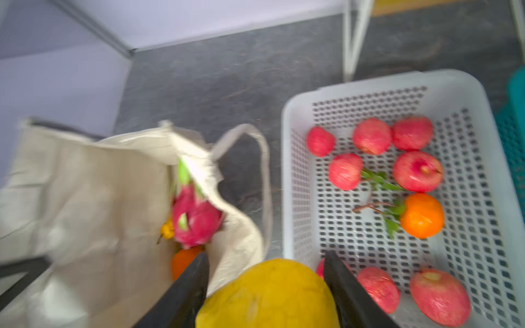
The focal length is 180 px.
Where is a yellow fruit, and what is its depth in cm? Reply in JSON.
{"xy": [277, 295], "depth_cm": 6.7}
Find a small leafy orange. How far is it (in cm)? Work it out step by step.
Pixel: (422, 219)
Opposite edges: (417, 237), (429, 195)
Size in the image = sqrt((429 - 417)^2 + (237 - 195)^2) = 44 px
Physical size: about 6.0 cm
Depth = focal length * physical size / size in the image = 180 * 6.0 / 44 = 24.5 cm
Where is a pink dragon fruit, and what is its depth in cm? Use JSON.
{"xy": [197, 219], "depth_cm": 32.5}
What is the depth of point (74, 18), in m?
0.556
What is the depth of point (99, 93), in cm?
62.7
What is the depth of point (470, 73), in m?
0.335
